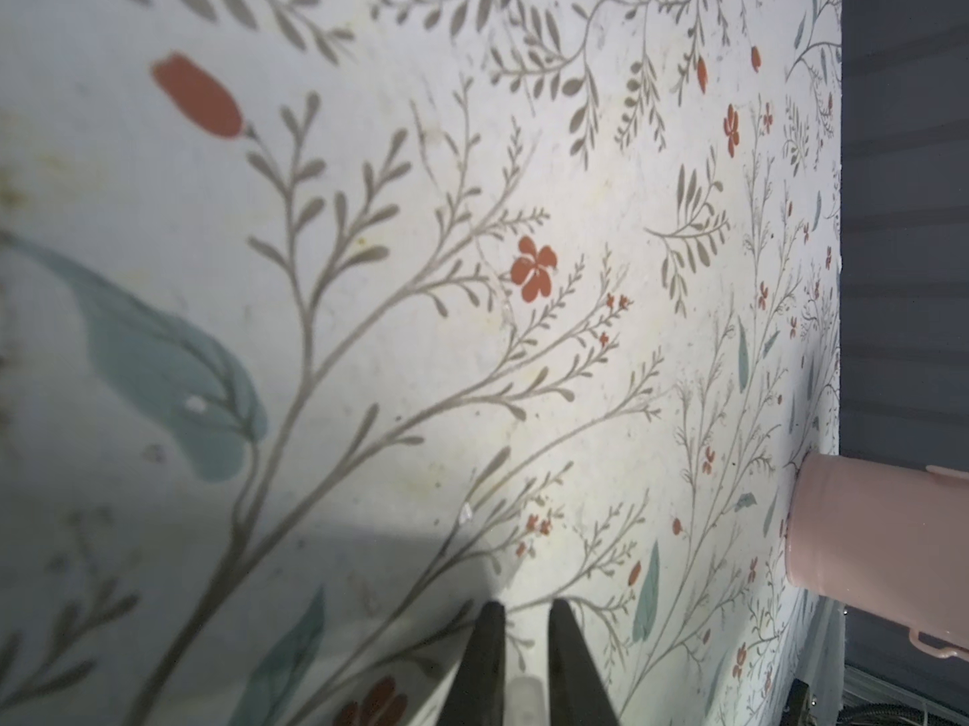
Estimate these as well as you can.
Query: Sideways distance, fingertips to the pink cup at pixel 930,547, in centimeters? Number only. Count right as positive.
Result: 22.8
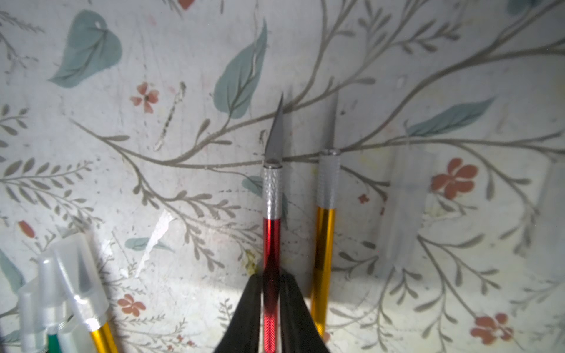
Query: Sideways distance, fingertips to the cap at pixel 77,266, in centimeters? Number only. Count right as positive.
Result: -9.2
